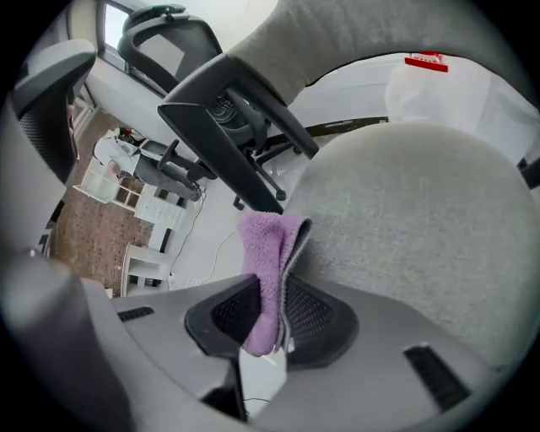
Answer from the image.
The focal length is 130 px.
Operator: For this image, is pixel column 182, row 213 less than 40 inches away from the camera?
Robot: no
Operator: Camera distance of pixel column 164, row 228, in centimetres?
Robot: 188.6 centimetres
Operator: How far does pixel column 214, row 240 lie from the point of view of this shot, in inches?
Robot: 40.7 inches
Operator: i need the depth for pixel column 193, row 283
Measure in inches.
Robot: 40.2 inches
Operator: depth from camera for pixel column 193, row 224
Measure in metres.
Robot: 1.417 metres
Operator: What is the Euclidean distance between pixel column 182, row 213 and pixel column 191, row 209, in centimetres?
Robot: 34.9 centimetres
